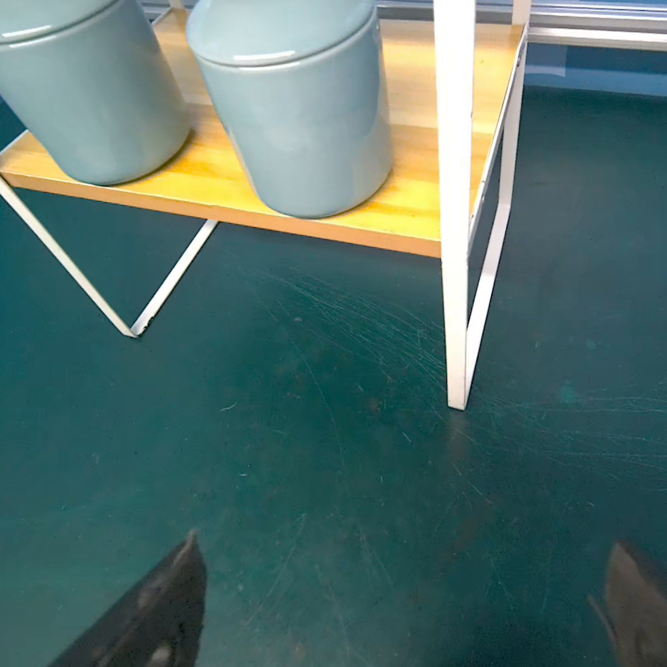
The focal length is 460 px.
> How far ahead, along the approach direction, is the grey-blue tea canister located at (50, 23) from the gripper fingers?
17.1 cm
> Tell me the gap between the fingertips and the lid located at (268, 18).
18.4 cm
> What is the vertical displacement of the grey-blue tea canister located at (50, 23) from the gripper axis in the tool frame?
10.7 cm up
